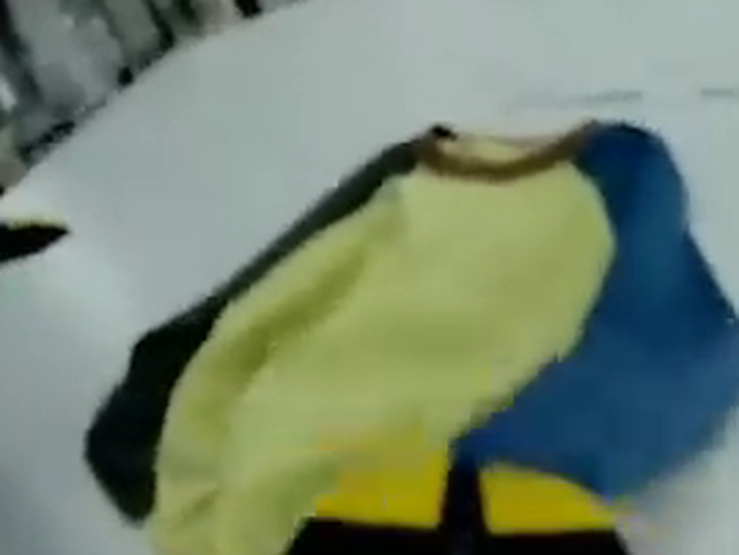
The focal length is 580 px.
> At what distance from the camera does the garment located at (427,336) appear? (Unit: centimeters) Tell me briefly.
In this image, the depth of the garment located at (427,336) is roughly 28.7 cm.
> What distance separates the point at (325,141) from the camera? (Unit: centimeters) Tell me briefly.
The distance from the camera to the point at (325,141) is 56.1 cm.
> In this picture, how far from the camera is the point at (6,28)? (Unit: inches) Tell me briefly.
The distance from the camera to the point at (6,28) is 174.7 in.
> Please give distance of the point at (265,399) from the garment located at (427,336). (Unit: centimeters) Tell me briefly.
The Euclidean distance from the point at (265,399) to the garment located at (427,336) measures 8.6 cm.
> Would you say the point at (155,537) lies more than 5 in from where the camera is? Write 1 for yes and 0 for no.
1
